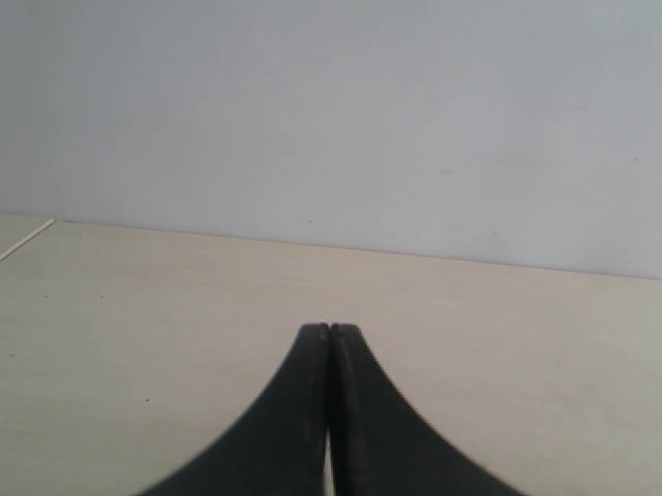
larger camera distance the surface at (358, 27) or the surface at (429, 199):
surface at (429, 199)
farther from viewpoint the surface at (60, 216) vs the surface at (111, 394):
surface at (60, 216)
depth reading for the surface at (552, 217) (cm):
65.4
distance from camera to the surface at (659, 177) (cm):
62.0
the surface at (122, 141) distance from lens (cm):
64.6
